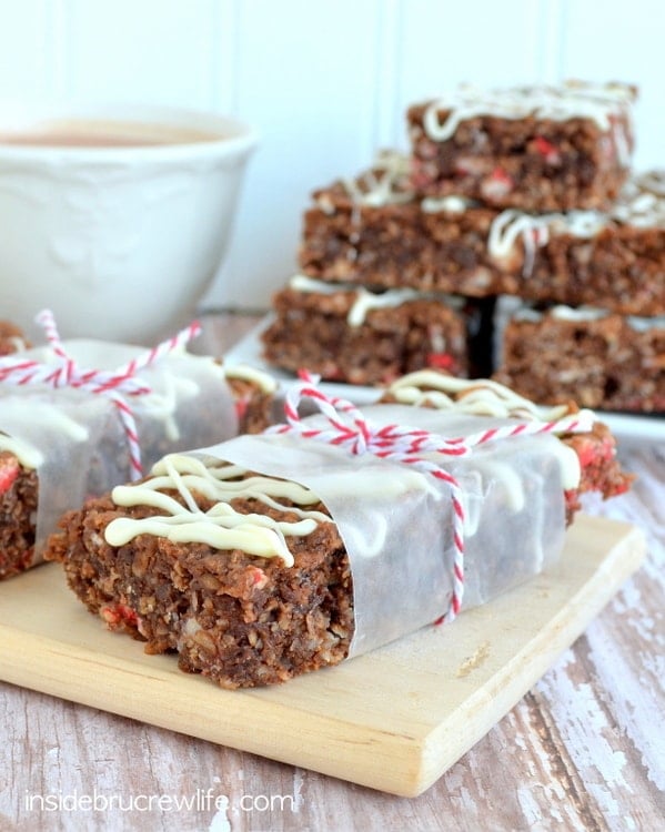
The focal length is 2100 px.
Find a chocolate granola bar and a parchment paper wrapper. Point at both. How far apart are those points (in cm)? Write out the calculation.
Chocolate granola bar: pixel (304, 547), depth: about 35.2 cm
Parchment paper wrapper: pixel (421, 515), depth: about 36.7 cm
Difference in the image plane: about 2.1 cm
Depth difference = 36.7 - 35.2 = 1.5 cm
Distance = sqrt(difference in the image plane^2 + depth difference^2) = sqrt(2.1^2 + 1.5^2) = 2.6 cm
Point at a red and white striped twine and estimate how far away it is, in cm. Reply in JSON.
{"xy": [409, 450], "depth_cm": 38.3}
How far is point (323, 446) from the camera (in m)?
0.389
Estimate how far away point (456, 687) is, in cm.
35.4
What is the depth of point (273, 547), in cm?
34.2
